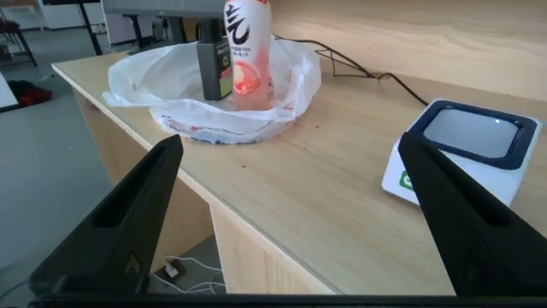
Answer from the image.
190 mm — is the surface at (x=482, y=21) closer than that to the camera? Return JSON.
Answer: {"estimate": false}
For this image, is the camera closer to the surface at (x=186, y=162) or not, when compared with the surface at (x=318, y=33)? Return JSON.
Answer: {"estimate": true}
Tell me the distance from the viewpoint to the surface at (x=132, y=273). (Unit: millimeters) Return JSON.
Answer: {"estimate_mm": 76}
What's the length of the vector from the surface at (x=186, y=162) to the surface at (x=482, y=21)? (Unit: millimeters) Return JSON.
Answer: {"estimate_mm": 523}
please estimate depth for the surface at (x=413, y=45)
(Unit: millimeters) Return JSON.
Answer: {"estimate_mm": 542}
